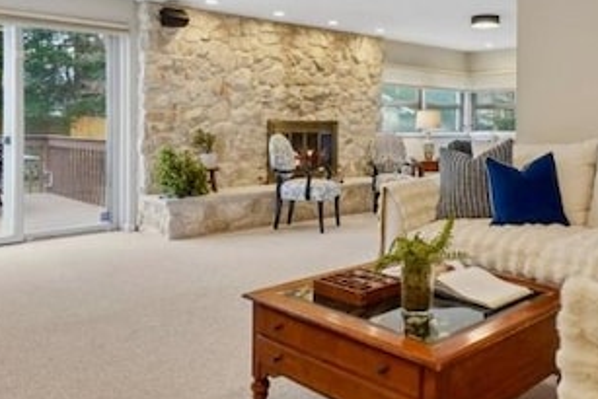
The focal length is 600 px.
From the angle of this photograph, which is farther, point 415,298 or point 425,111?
point 425,111

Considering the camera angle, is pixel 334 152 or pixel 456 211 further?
pixel 334 152

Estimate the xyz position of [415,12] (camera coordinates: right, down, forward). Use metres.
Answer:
(1.19, -1.90, 5.83)

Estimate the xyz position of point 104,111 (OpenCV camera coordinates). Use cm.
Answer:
(-179, -85, 595)

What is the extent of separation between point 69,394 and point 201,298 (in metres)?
1.26

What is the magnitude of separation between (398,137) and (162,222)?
3.12 metres

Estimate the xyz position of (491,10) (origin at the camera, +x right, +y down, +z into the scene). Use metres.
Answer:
(1.92, -1.88, 5.62)

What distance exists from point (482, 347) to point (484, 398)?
180 millimetres

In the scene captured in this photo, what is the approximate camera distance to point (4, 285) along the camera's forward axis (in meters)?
4.29

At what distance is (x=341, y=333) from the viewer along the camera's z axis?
197 centimetres

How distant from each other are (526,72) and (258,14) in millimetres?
3329

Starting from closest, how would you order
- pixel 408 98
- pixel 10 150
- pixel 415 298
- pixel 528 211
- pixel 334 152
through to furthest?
pixel 415 298
pixel 528 211
pixel 10 150
pixel 334 152
pixel 408 98

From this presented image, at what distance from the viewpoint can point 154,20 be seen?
566 centimetres

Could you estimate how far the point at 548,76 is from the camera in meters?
3.58

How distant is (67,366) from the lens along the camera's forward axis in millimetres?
2934

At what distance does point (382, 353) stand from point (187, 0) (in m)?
4.61

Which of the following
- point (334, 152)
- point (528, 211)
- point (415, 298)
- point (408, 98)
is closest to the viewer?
point (415, 298)

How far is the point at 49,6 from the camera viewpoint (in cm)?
528

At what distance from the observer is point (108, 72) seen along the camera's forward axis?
5875mm

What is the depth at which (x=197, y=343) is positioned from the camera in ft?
10.3

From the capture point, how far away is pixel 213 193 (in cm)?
597

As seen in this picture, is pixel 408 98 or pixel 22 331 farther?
pixel 408 98

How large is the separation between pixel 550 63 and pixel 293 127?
3.59m
